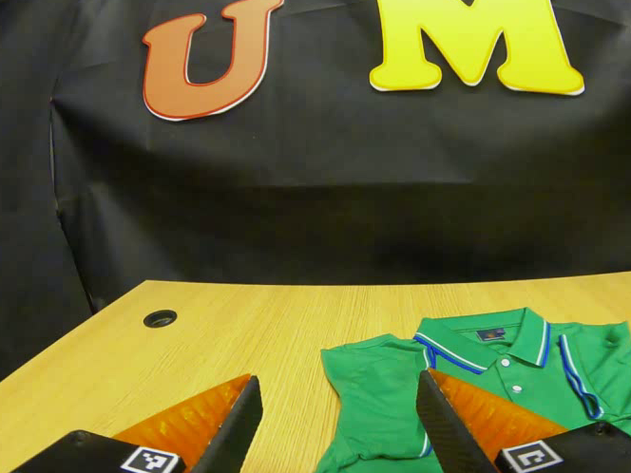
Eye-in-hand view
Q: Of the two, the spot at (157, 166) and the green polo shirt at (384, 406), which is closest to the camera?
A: The green polo shirt at (384, 406), by the look of it.
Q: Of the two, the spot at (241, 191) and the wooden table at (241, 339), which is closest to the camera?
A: The wooden table at (241, 339), by the look of it.
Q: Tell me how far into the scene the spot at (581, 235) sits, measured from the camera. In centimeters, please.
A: I'd say 42.8 cm.
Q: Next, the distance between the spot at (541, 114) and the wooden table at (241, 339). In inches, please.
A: I'd say 25.1 in.
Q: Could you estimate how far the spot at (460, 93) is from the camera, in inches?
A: 16.9 in, roughly.
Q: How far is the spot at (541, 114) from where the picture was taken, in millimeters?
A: Somewhere near 389 mm.
